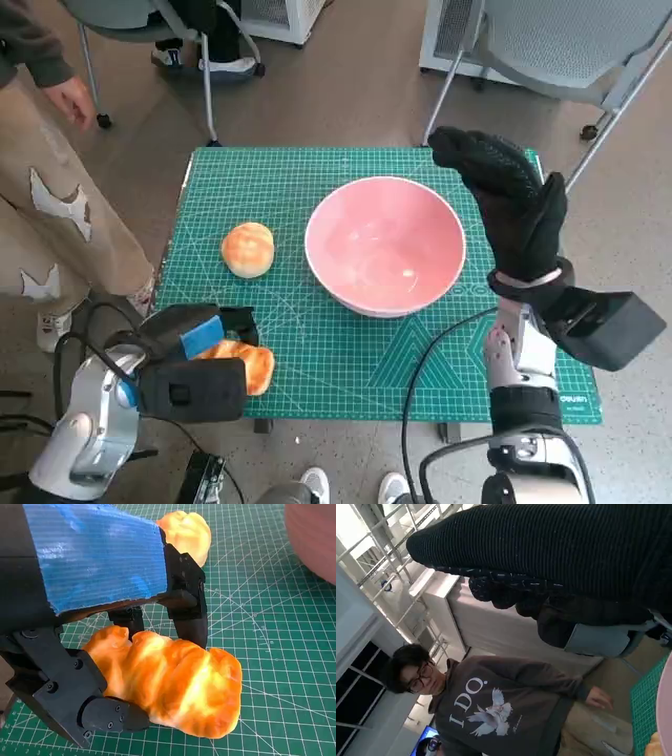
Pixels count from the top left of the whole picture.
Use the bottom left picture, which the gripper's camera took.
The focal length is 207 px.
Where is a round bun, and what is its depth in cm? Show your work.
Pixel: (185, 533)
Endpoints: (165, 514), (209, 549)
Span in pixels = sqrt((209 - 165)**2 + (549 - 514)**2) = 56 px
Real span ~ 6.1 cm
Depth = focal length * real span / span in pixels = 207 * 6.1 / 56 = 22.5 cm
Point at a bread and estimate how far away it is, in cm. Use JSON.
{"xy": [178, 684], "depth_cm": 10.7}
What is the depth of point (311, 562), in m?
0.170
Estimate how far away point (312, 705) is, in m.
0.145
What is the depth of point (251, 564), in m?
0.233
